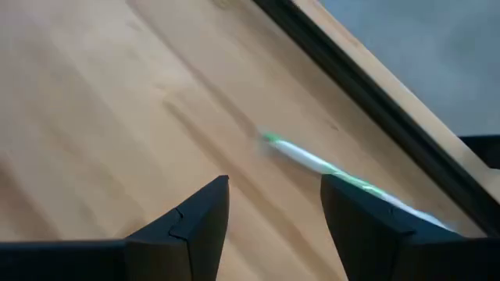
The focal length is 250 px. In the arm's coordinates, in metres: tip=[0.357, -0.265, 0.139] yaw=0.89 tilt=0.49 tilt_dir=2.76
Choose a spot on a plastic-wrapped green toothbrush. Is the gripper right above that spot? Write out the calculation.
Plastic-wrapped green toothbrush: pixel (305, 157)
Going straight down, the gripper lands at: (287, 173)
Gap right in the image ≈ 0.017 m
Gap up in the image ≈ 0.016 m
Image right, in the arm's axes = (cos(yaw), sin(yaw)) = (cos(0.89), sin(0.89)) = (0.629, 0.777)
Image up, in the arm's axes = (-sin(yaw), cos(yaw)) = (-0.777, 0.629)
Move = gap right × image right + gap up × image up = 0.017 × (0.629, 0.777) + 0.016 × (-0.777, 0.629) = (-0.002, 0.023) m
Goal = tip + move = (0.357, -0.265) + (-0.002, 0.023) = (0.355, -0.242) m
Distance to move = √((-0.002)² + 0.023²) = 0.023 m
Lined up (within 0.02 m)? 0.023 ≥ 0.02, so no
